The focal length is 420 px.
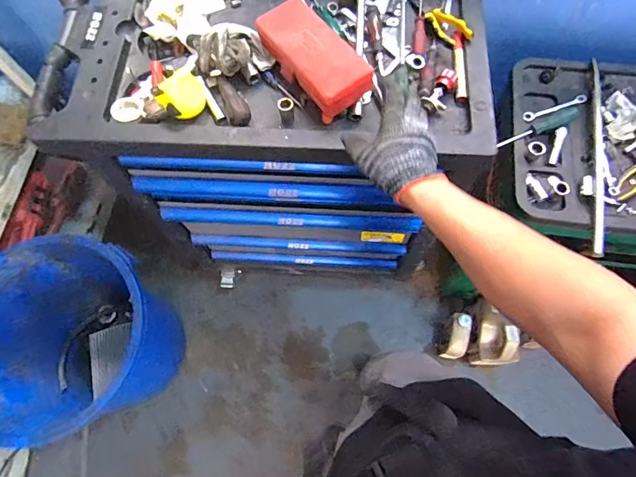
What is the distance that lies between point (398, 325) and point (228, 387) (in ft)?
2.090

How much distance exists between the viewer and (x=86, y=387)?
1.409 m

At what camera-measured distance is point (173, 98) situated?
65.5 cm

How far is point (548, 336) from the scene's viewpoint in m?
0.407

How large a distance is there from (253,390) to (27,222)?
91.5 cm

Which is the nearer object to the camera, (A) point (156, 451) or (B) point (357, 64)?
(B) point (357, 64)

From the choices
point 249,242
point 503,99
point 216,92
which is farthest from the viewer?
point 249,242

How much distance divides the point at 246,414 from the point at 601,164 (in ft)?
4.234

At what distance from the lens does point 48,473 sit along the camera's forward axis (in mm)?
1403

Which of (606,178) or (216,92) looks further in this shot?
(606,178)

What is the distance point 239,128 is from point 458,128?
1.157 feet

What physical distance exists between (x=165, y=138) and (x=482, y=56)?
1.770ft

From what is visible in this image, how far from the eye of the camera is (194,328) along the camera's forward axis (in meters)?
1.541

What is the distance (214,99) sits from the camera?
69.8 centimetres

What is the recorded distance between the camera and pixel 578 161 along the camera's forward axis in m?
0.827

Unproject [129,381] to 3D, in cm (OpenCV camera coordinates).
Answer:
(-63.9, 48.4, 146.0)

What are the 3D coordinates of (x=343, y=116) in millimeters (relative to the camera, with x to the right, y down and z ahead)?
(42, -202, 691)

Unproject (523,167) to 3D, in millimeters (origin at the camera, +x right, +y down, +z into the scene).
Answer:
(403, -140, 819)

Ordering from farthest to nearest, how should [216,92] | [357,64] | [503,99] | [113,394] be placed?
1. [113,394]
2. [503,99]
3. [216,92]
4. [357,64]

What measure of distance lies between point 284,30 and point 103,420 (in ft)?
4.502

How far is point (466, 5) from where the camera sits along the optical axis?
0.741m

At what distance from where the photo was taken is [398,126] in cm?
51.9

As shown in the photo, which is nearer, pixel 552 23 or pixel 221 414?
pixel 552 23
